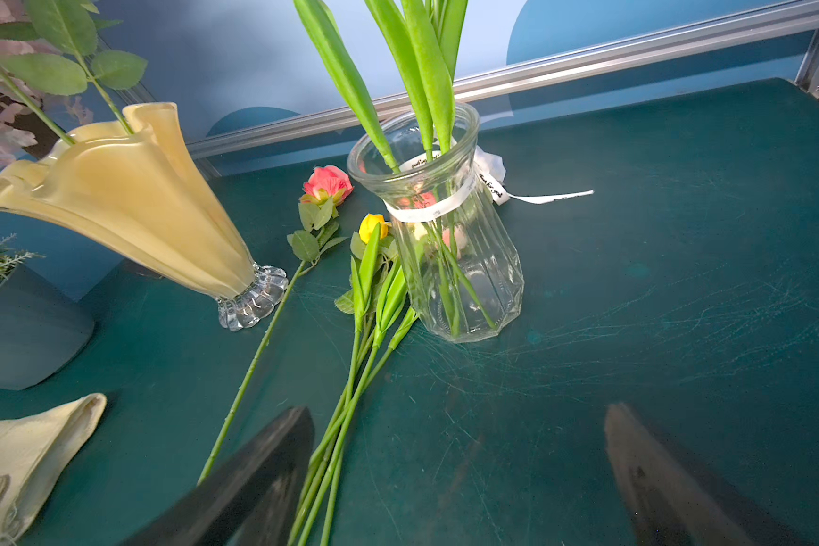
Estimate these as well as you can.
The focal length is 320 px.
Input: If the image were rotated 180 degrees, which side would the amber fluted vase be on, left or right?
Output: right
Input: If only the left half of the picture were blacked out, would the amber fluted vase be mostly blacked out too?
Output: yes
